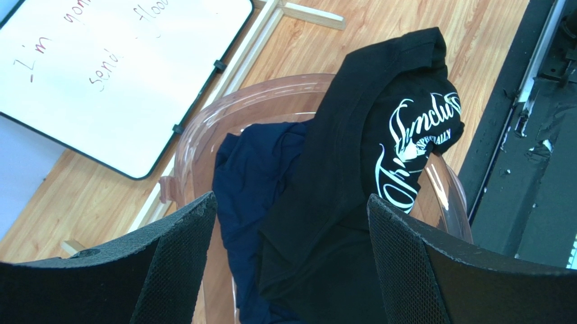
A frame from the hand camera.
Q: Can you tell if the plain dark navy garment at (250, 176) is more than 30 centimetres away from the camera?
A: yep
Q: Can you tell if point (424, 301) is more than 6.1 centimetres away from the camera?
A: yep
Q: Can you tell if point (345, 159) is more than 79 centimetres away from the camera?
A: nope
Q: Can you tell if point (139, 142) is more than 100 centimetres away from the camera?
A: nope
